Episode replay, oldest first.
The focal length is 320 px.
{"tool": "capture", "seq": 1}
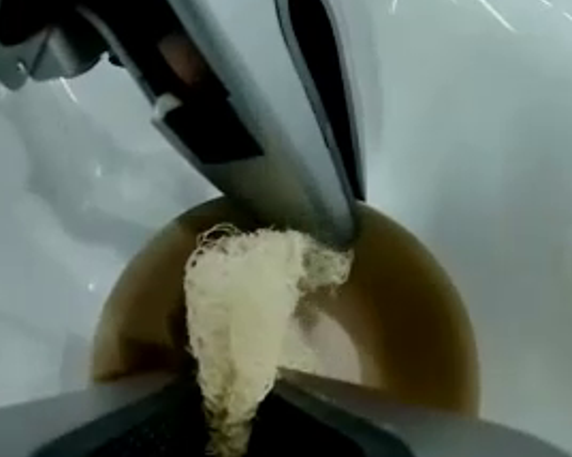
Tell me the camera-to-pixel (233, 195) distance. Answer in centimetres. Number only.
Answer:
9.3
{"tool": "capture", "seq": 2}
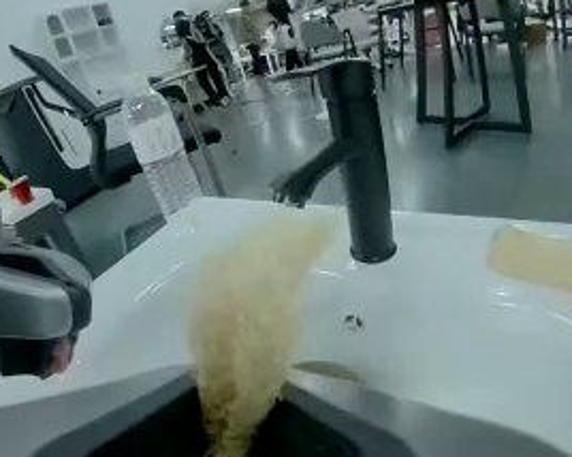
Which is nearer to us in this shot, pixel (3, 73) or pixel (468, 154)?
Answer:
pixel (468, 154)
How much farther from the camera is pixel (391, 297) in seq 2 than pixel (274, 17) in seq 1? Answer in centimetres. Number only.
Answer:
20.7
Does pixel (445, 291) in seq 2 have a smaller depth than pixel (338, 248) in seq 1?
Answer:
No
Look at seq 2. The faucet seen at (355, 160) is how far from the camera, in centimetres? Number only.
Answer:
25.2
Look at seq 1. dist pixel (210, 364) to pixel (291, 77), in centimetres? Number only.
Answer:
7.9
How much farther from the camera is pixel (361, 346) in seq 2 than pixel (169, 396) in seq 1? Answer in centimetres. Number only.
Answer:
19.6
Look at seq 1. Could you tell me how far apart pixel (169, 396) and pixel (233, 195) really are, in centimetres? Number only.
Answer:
6.1
